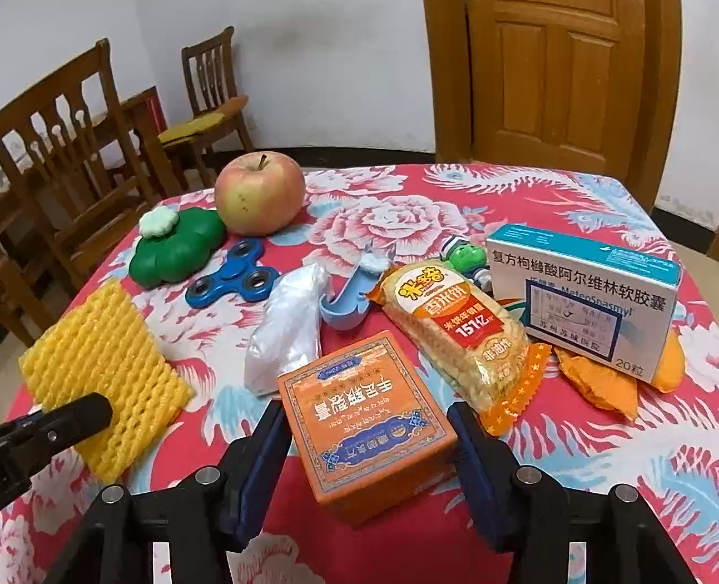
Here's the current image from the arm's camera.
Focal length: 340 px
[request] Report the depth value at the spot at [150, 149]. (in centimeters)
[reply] 102.3 cm
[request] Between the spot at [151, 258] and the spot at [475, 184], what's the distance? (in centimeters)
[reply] 28.4 cm
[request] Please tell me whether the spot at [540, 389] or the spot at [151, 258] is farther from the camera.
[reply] the spot at [151, 258]
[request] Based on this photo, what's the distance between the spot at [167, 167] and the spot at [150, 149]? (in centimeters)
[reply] 10.6 cm
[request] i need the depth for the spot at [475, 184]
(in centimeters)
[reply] 28.8 cm
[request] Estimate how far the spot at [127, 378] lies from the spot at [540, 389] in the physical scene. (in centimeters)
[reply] 20.1 cm
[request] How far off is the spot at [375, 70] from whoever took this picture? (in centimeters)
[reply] 127.4 cm
